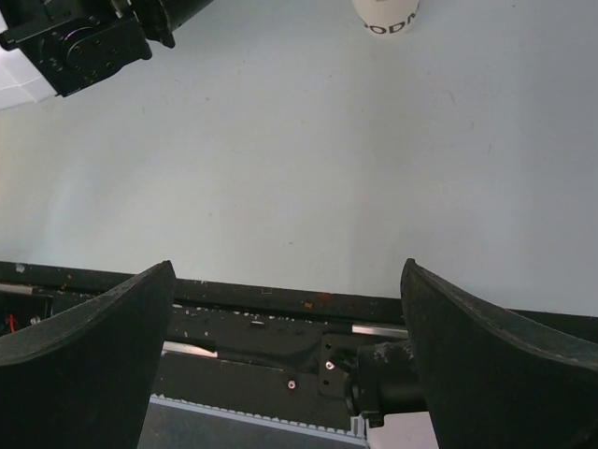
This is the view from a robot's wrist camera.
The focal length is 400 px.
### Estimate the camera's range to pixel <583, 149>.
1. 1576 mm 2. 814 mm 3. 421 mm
3. 421 mm

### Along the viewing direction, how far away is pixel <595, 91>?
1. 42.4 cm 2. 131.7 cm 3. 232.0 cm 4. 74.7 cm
1. 42.4 cm

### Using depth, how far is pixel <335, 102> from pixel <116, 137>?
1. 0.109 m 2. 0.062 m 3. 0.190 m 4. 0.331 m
4. 0.331 m

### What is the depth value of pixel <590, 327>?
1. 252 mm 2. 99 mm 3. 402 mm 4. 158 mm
3. 402 mm

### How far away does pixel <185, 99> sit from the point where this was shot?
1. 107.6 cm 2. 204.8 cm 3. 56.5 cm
3. 56.5 cm

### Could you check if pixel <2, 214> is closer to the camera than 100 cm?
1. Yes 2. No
1. Yes

